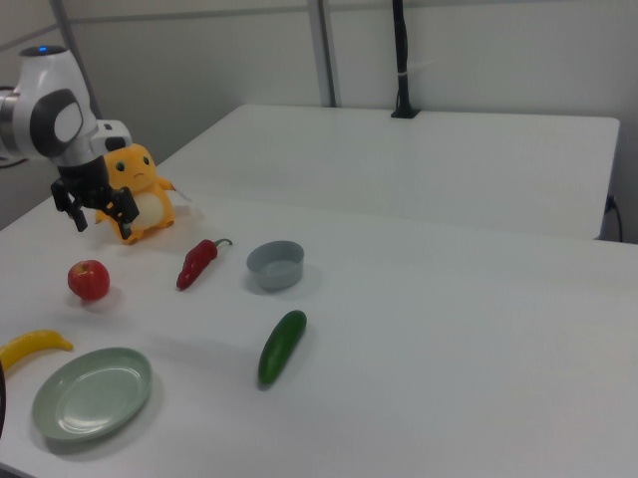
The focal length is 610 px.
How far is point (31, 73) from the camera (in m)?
0.864
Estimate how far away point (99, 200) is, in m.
1.048
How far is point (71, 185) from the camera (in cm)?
101.0
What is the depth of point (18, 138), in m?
0.841
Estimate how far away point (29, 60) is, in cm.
87.2
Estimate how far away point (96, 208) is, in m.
1.067
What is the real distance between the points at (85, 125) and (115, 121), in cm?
8.4
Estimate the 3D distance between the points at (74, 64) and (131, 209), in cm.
26.6
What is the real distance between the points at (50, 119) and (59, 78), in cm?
7.9
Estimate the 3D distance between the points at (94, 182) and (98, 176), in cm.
1.2
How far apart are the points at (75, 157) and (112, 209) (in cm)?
12.4
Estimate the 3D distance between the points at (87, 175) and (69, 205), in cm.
12.8
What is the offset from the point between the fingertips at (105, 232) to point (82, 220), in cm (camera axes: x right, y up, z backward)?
-4.2, 2.2, 0.0
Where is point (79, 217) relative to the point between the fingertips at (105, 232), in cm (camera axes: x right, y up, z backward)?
-4.4, 2.7, 0.9
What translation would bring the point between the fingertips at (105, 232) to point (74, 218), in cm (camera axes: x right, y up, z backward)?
-5.0, 2.5, 1.6
